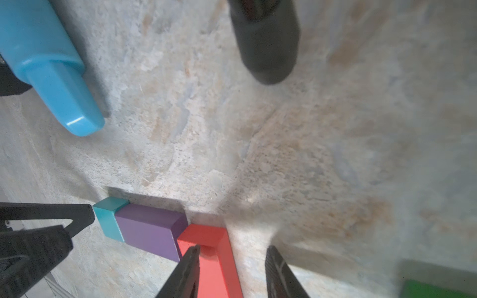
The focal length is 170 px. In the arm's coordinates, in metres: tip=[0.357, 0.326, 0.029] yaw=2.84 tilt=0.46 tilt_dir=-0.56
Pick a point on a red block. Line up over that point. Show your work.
Red block: pixel (214, 260)
Where the gripper would land: (241, 235)
Offset right in the image ≈ -0.009 m
Offset up in the image ≈ -0.005 m
Image right, in the arm's axes = (cos(yaw), sin(yaw)) = (cos(2.84), sin(2.84)) = (-0.955, 0.297)
Image up, in the arm's axes = (-sin(yaw), cos(yaw)) = (-0.297, -0.955)
Move = offset right × image right + offset up × image up = -0.009 × (-0.955, 0.297) + (-0.005) × (-0.297, -0.955) = (0.010, 0.002) m
Goal = tip + move = (0.357, 0.326) + (0.010, 0.002) = (0.367, 0.328) m
Distance to move = √(0.010² + 0.002²) = 0.010 m
Already lined up (within 0.02 m)? 0.010 < 0.02, so yes
